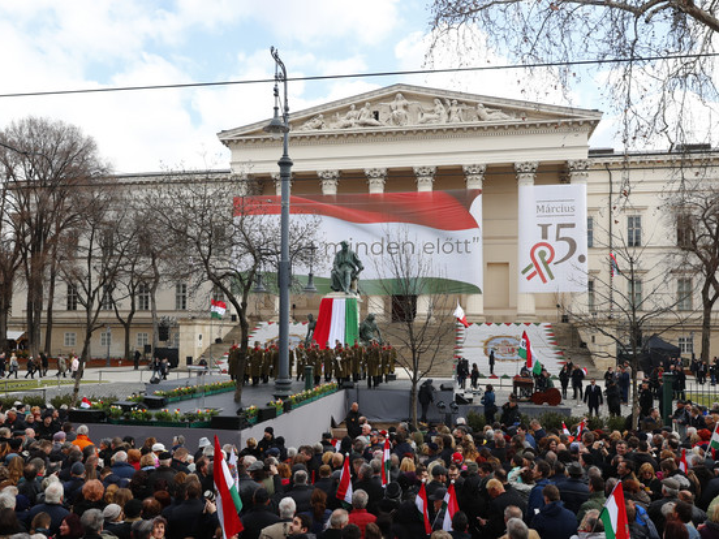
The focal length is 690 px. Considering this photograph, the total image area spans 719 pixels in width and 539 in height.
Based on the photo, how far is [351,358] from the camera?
21969mm

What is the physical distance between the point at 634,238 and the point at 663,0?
4401 cm

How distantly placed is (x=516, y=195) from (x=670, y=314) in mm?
13360

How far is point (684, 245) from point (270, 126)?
31.3m

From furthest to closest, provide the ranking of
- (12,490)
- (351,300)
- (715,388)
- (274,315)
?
(274,315), (715,388), (351,300), (12,490)

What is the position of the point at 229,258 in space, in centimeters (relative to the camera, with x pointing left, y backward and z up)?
(676, -3569, 58)

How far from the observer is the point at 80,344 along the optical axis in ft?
185

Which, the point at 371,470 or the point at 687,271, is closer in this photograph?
the point at 371,470

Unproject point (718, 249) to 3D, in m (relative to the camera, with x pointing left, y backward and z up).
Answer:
(-19.13, -37.17, 1.08)

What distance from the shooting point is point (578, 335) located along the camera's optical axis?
41620mm

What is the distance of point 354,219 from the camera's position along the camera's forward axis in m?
42.5

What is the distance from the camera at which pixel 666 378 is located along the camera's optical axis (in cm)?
1833

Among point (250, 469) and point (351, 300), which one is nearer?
point (250, 469)

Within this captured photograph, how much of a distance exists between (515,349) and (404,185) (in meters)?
19.1

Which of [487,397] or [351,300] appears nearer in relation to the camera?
[487,397]

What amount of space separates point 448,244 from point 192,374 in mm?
16795

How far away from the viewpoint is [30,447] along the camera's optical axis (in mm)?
9174

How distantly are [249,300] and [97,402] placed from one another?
3689 centimetres

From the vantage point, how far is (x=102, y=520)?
18.5 feet

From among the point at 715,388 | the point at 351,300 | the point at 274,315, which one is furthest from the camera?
the point at 274,315

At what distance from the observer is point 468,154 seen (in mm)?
48484

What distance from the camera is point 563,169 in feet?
154

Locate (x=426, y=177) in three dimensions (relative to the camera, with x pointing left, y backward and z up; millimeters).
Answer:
(-4700, -48412, 6448)
